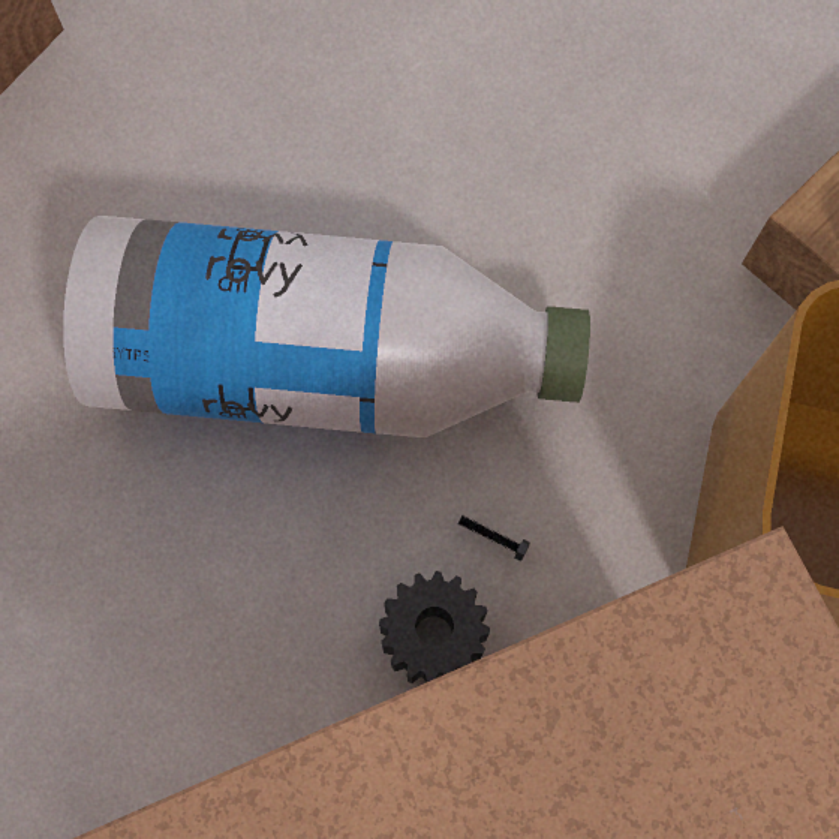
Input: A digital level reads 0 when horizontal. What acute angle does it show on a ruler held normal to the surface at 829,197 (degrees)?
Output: 90°
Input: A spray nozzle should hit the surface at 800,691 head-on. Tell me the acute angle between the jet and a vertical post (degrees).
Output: 0°
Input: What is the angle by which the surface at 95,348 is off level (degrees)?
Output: 44°
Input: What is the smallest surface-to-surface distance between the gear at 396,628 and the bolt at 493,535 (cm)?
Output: 2 centimeters
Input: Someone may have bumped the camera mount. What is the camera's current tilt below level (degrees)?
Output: 71°
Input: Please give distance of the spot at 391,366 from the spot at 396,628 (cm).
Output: 8 centimeters
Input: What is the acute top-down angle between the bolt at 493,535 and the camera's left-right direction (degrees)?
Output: 27°
